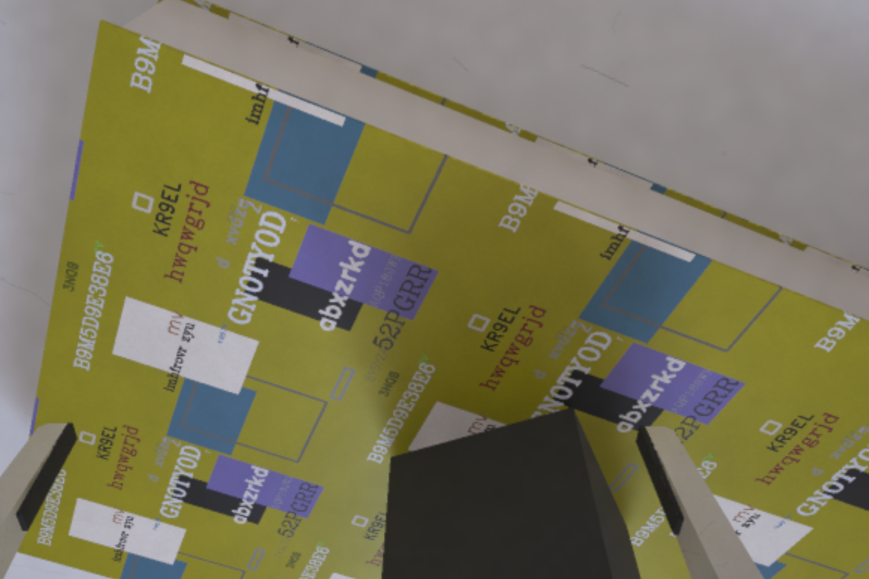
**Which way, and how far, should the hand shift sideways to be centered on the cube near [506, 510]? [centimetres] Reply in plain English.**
Compared with the fingertips, the cube near [506, 510] sits off to the side by 3 cm right.

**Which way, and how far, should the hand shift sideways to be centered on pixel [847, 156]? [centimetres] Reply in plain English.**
Compared with the fingertips, pixel [847, 156] sits off to the side by 10 cm right.

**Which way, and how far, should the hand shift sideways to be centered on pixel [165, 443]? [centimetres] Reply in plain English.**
Compared with the fingertips, pixel [165, 443] sits off to the side by 5 cm left.

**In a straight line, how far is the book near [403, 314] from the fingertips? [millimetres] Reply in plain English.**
From the end effector fingertips to the book near [403, 314] it is 24 mm.

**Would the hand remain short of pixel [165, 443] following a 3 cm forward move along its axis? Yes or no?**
no

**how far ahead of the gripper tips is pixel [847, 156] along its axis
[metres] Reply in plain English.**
To be level with pixel [847, 156], the gripper must still advance 0.04 m.

